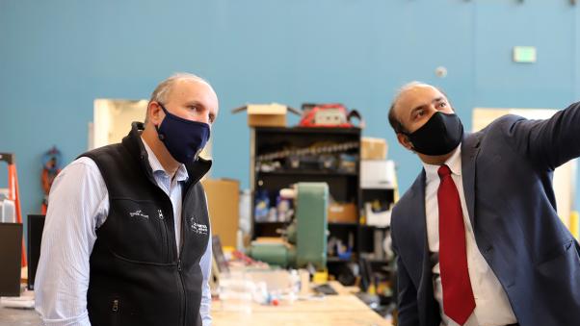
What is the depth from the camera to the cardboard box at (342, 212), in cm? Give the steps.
Edge pixels: (327, 213), (358, 213)
Real size parallel to the image plane: about 30.4 cm
Apparent size = 358 - 327 = 31 px
Focal length: about 820 px
Distance = focal length * real size / apparent size = 820 * 30.4 / 31 = 804.1 cm
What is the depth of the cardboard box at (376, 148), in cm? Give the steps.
Edge pixels: (360, 148), (388, 148)
Real size parallel to the image plane: about 29.3 cm
Apparent size = 388 - 360 = 28 px
Distance = focal length * real size / apparent size = 820 * 29.3 / 28 = 858.1 cm
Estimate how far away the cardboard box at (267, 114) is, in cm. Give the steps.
Edge pixels: (246, 111), (288, 111)
Real size parallel to the image plane: about 40.3 cm
Apparent size = 288 - 246 = 42 px
Distance = focal length * real size / apparent size = 820 * 40.3 / 42 = 786.8 cm
